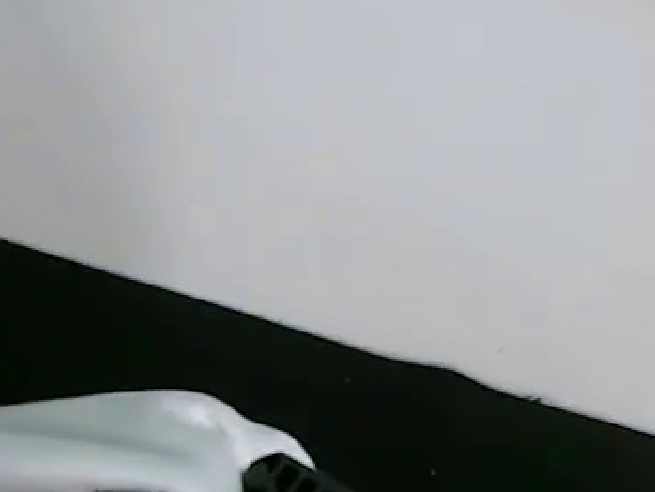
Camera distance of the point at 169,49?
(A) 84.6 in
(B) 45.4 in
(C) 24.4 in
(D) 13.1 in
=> D
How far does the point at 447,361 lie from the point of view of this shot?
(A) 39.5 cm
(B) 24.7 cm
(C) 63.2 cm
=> A
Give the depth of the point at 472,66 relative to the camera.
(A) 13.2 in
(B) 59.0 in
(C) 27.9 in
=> A
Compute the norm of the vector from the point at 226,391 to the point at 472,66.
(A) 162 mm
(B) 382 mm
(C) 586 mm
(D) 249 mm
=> A
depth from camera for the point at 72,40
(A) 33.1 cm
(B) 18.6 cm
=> A
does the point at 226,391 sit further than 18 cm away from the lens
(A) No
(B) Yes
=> B
